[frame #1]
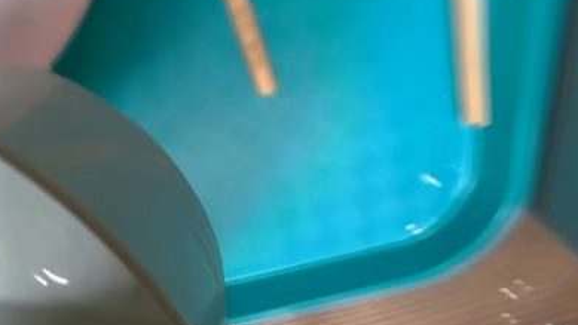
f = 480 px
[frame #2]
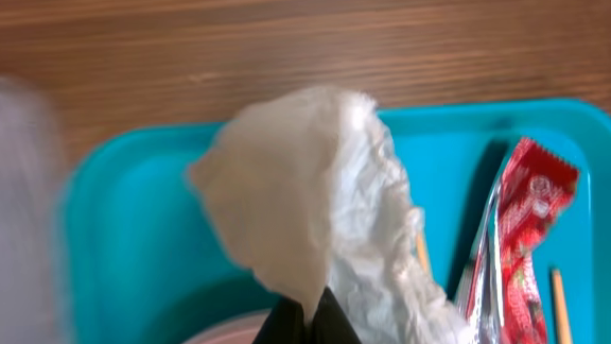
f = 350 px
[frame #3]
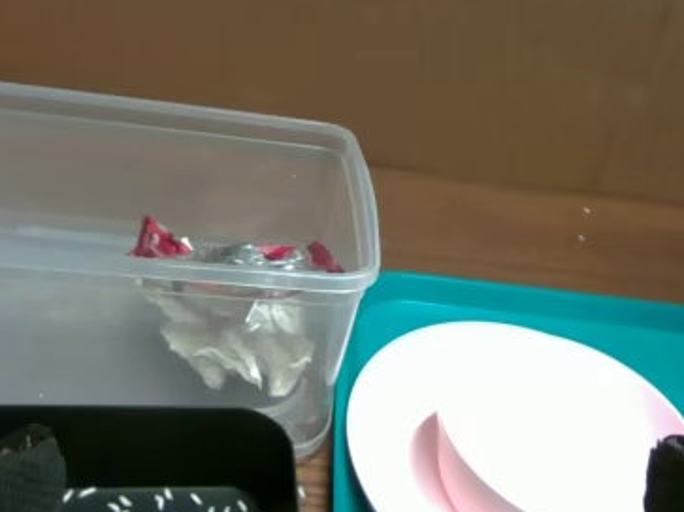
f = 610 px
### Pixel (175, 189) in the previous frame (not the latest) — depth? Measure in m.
0.185 meters.

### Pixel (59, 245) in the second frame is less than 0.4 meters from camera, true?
Yes

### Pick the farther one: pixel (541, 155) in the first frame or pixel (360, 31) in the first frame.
Looks like pixel (541, 155) in the first frame.

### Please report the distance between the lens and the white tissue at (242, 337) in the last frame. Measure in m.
Its depth is about 0.278 meters.

